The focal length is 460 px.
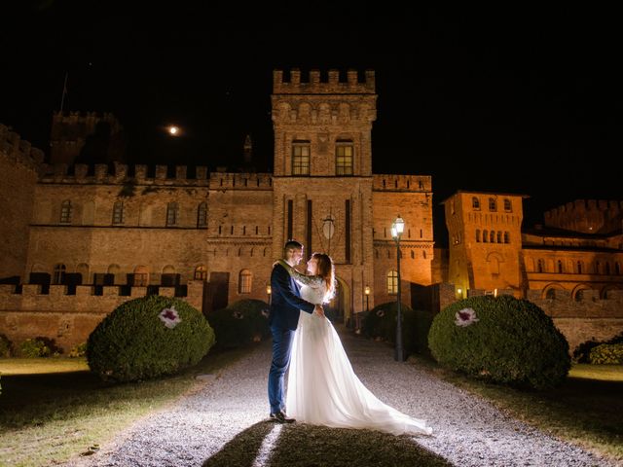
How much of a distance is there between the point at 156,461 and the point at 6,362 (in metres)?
17.8

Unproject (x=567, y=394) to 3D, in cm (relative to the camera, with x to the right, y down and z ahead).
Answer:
(562, 354, 1005)

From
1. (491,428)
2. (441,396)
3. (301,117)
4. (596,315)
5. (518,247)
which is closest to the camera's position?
(491,428)

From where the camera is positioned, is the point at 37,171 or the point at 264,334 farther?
the point at 37,171

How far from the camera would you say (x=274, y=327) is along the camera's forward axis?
6203 millimetres

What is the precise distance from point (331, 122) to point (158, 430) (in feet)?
85.8

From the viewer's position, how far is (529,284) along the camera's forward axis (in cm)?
4144

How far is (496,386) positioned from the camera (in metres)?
9.36

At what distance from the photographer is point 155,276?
33.7 metres

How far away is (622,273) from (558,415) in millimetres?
46257

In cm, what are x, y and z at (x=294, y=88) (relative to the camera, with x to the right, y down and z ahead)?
(-111, -949, 2981)

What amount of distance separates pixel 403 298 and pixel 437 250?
51.1ft

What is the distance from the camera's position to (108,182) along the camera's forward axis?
3459 centimetres

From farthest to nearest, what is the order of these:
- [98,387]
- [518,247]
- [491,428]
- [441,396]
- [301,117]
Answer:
1. [518,247]
2. [301,117]
3. [98,387]
4. [441,396]
5. [491,428]

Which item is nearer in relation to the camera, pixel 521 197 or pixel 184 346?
pixel 184 346

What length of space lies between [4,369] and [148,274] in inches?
697

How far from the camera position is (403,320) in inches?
680

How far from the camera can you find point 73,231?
33.8m

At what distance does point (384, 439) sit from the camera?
5.33 meters

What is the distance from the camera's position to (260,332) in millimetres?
21078

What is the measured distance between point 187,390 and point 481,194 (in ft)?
128

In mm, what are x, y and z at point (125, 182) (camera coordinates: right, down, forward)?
(-14172, -3885, 34750)

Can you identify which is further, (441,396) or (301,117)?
(301,117)
